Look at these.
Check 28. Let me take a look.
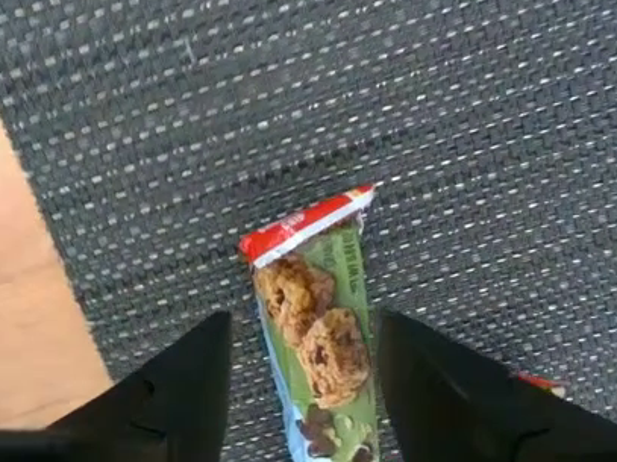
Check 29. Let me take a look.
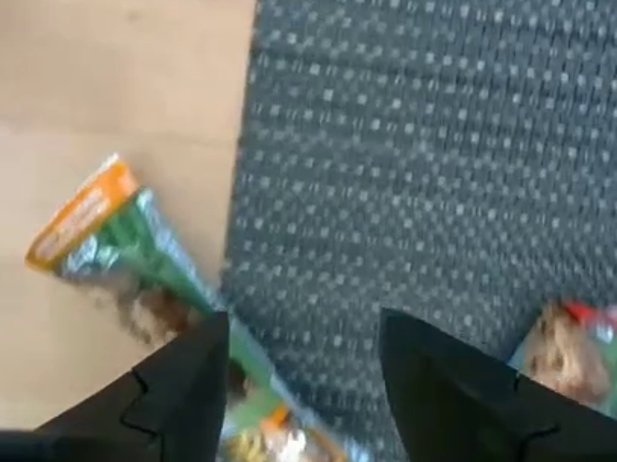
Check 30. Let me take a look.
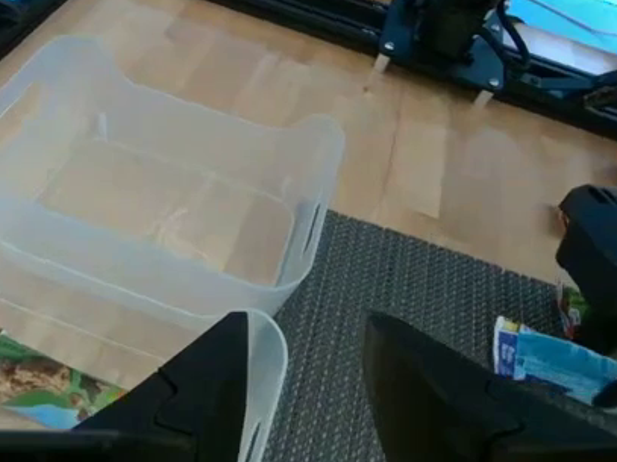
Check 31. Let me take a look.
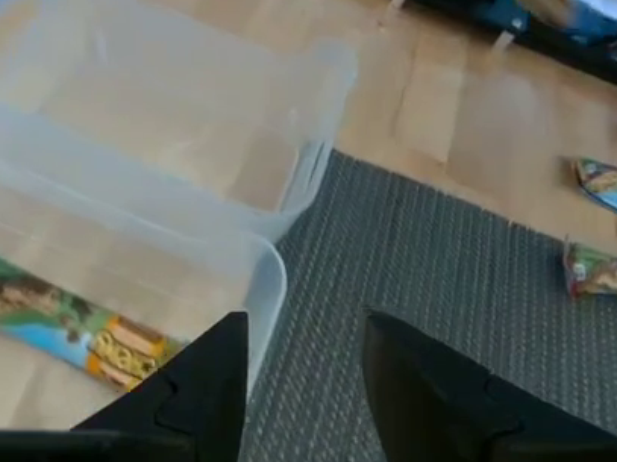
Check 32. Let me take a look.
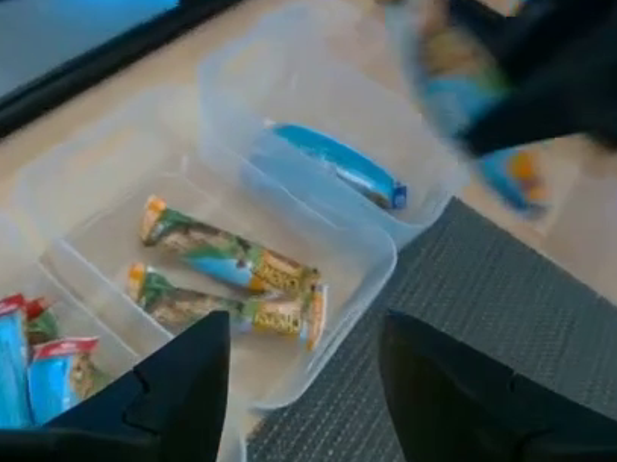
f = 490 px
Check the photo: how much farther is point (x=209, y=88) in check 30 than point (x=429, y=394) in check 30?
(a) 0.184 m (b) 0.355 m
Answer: b
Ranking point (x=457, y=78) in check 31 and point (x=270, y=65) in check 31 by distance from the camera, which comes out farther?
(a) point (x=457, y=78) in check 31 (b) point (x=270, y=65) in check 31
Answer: a
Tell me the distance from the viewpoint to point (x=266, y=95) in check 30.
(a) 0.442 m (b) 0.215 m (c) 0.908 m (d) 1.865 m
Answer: a
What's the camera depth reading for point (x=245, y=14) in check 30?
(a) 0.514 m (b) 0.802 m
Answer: a
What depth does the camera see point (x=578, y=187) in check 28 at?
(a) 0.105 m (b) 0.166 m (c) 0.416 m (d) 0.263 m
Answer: b
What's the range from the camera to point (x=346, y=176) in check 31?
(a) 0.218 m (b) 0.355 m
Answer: b
